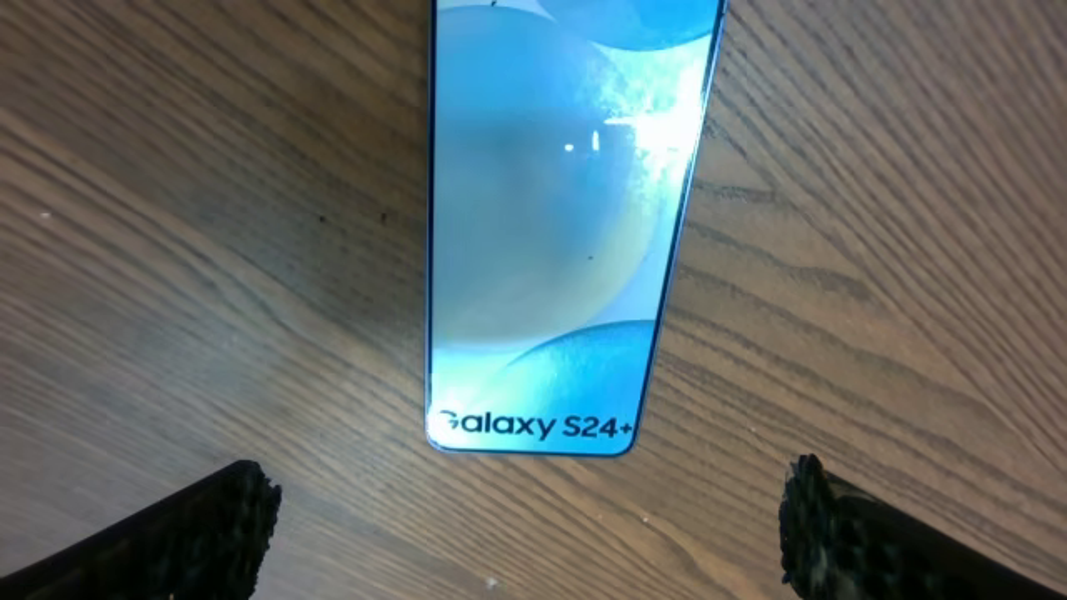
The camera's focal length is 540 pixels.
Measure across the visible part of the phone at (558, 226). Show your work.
True size ≈ 7.4 cm
Edges: (429, 224), (681, 228)
Size in the image = sqrt((681 - 429)^2 + (228 - 224)^2) = 252 px
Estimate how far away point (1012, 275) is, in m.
0.186
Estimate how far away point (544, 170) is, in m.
0.152
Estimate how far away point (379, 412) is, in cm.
19.4
